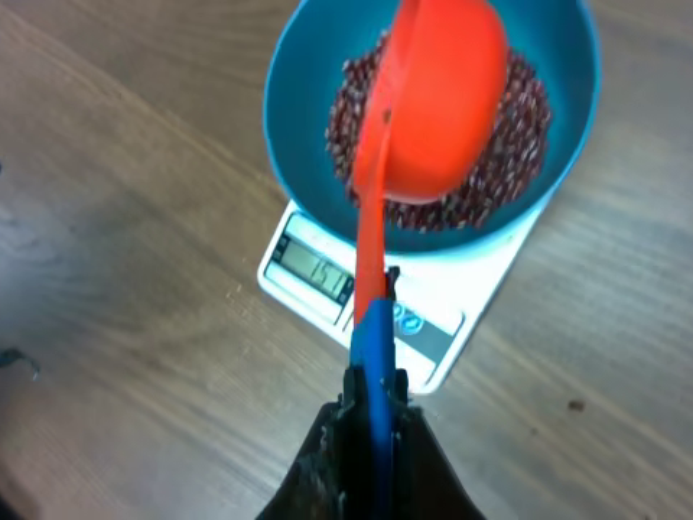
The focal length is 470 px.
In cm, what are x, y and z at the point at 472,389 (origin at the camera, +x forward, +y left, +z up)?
(30.0, -8.3, -8.5)

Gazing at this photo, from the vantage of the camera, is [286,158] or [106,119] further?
[106,119]

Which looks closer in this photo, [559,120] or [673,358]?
[559,120]

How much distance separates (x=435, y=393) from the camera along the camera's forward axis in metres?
0.31

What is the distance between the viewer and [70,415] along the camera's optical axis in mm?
423

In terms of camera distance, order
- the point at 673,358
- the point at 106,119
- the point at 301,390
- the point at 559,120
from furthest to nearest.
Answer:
the point at 106,119
the point at 301,390
the point at 673,358
the point at 559,120

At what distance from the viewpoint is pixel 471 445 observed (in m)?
0.30

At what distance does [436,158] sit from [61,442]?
43.2cm

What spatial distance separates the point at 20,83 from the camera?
18.95 inches

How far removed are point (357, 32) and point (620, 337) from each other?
24.2cm

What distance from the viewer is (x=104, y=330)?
0.42m

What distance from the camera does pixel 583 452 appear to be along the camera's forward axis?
273mm

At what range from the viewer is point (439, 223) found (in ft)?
0.87

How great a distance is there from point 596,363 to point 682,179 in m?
0.12

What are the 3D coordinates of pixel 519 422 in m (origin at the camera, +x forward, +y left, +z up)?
(0.288, -0.110, -0.103)

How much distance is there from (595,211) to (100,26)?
458 mm

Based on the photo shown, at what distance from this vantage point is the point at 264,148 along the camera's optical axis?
37.4 cm
